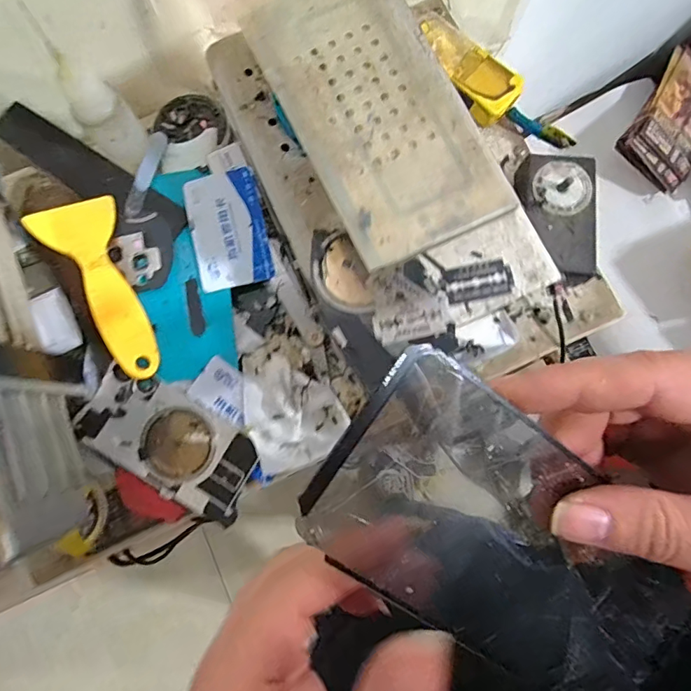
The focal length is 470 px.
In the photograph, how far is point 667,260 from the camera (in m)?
0.813

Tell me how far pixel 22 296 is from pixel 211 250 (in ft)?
0.404

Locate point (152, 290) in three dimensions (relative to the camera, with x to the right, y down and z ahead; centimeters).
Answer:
(-14.1, -4.0, 34.1)

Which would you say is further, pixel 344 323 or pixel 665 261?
pixel 665 261

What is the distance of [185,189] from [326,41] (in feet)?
0.507

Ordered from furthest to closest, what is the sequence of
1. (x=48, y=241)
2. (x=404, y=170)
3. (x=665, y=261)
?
(x=665, y=261) > (x=48, y=241) > (x=404, y=170)

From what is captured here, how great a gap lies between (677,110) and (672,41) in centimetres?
11.1

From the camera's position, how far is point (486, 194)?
23.4cm

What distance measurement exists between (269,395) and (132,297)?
12.3cm

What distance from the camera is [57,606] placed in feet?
4.077

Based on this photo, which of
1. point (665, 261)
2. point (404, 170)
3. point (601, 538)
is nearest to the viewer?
point (601, 538)

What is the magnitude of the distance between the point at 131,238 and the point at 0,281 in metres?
0.095

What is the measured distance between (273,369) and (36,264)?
0.664 ft

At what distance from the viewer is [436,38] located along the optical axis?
35.0cm

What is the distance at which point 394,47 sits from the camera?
9.61 inches

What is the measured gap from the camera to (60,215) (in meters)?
0.324

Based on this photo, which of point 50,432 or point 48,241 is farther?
point 48,241

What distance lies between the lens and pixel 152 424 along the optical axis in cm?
33.3

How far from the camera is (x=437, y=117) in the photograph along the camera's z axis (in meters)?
0.239

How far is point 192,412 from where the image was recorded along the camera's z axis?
0.335m

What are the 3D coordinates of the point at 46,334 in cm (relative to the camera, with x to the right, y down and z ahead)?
(-21.2, -0.8, 32.8)

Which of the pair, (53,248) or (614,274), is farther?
(614,274)

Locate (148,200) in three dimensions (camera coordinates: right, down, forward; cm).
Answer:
(-14.8, -10.9, 34.6)
